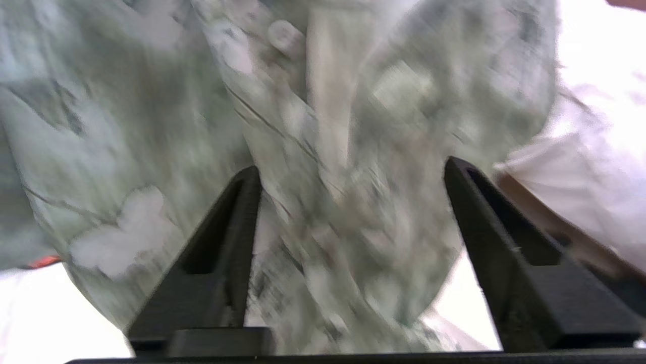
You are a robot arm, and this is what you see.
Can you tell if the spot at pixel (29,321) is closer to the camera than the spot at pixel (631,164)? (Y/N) Y.
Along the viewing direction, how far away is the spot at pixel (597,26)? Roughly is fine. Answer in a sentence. The range from the camera to the spot at pixel (597,26) is 1.10 meters.
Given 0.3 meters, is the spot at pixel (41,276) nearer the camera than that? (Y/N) N.
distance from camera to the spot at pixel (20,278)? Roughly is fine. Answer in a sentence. The z-distance from the camera to the spot at pixel (20,278) is 0.72 meters.
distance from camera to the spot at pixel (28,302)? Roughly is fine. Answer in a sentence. Measured from the camera, the spot at pixel (28,302) is 0.67 meters away.
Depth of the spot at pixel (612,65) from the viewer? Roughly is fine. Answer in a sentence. The spot at pixel (612,65) is at a depth of 0.89 meters.
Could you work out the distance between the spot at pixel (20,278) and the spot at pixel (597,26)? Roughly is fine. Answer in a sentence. The Euclidean distance from the spot at pixel (20,278) to the spot at pixel (597,26) measures 1.83 meters.
